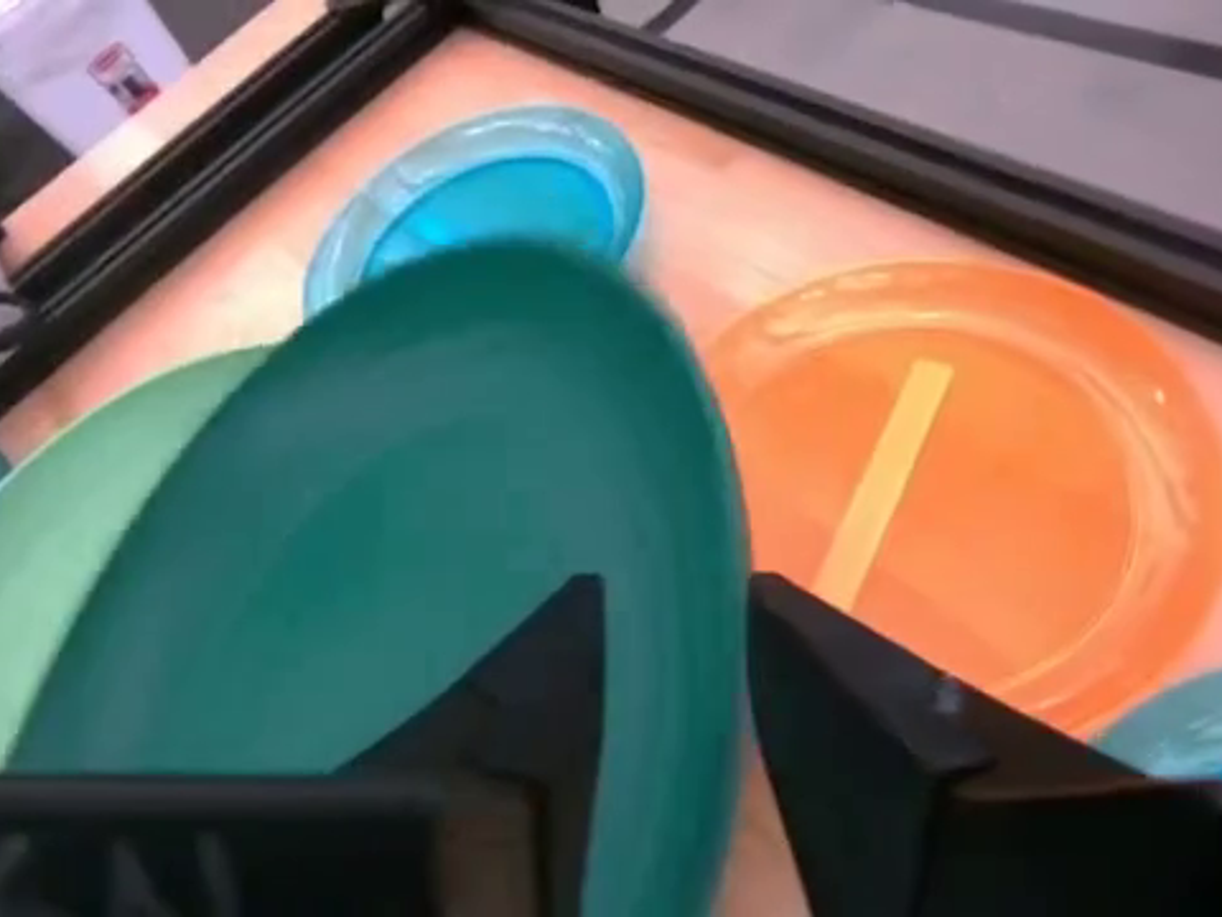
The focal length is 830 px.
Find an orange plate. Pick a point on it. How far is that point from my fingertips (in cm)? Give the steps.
Where the fingertips would meet: pixel (671, 606), depth ≈ 10.9 cm
Orange plate: pixel (976, 434), depth ≈ 24.5 cm
Ahead = object depth − fingertip depth = 24.5 − 10.9 = 13.6 cm
Right of the fingertips ≈ 10.4 cm
Down from the fingertips ≈ -2.8 cm
Distance = √(ahead² + right² + down²) = √(13.6² + 10.4² + (-2.8)²) = 17.3 cm
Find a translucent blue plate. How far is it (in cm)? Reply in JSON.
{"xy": [528, 174], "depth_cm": 37.5}
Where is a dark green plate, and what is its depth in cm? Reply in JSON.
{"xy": [467, 449], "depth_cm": 18.2}
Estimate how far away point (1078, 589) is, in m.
0.213
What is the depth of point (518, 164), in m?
0.380
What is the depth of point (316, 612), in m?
0.186
